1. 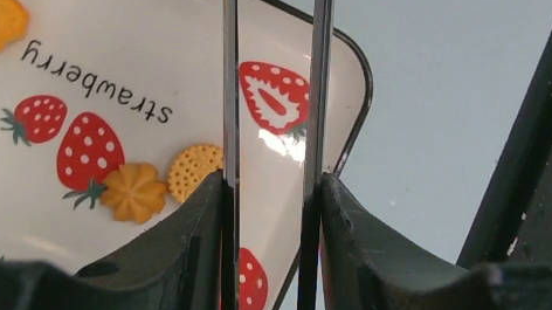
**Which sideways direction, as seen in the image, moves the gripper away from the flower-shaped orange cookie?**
Right.

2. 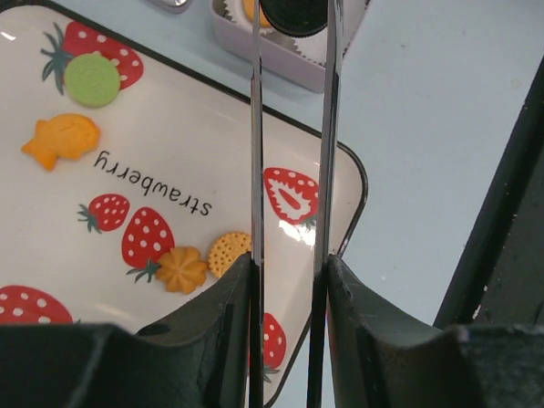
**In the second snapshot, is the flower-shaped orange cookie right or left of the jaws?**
Left.

